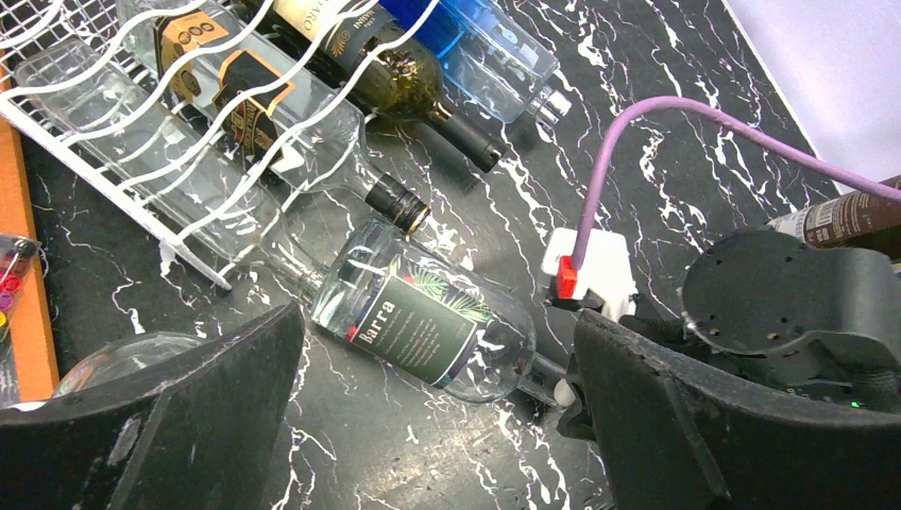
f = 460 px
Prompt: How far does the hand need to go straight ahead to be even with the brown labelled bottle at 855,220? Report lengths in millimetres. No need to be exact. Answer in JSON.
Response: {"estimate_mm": 187}

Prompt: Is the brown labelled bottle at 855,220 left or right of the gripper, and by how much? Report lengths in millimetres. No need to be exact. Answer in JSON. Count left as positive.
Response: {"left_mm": -350}

